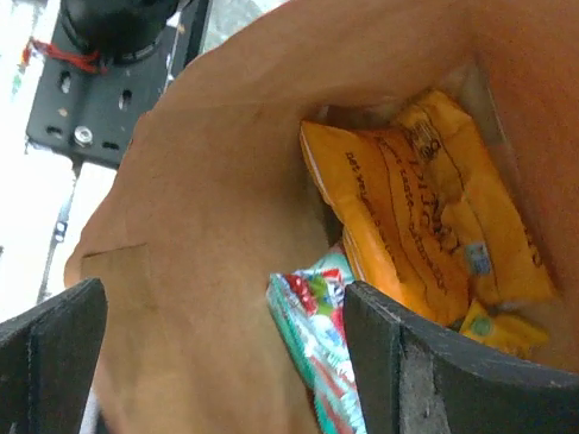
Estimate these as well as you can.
Q: If the multicolour packet @ (306, 300) is dragged toward the small yellow packet @ (503, 331), which side of the multicolour packet @ (306, 300) leads, left or right?
Options: left | right
A: right
Q: For an arm entering from the left edge of the camera's view, which of the multicolour packet @ (306, 300) or the small yellow packet @ (503, 331) is first in line?
Options: the small yellow packet | the multicolour packet
A: the multicolour packet
